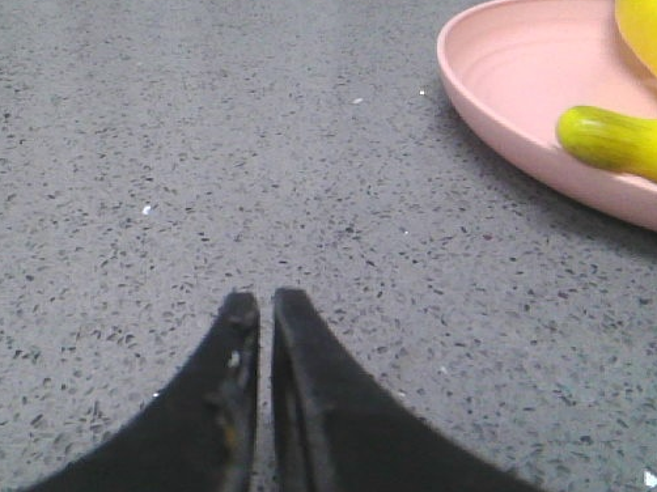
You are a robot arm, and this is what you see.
(1) Do you know how far the fingertips are from the banana at (631, 147)?
Solution: 0.141 meters.
(2) what's the forward distance to the plate at (514, 68) from the fingertips along the approach axis
Solution: 0.213 meters.
(3) Sideways, where's the plate at (514, 68) compared to the fingertips?
Solution: 0.124 meters right.
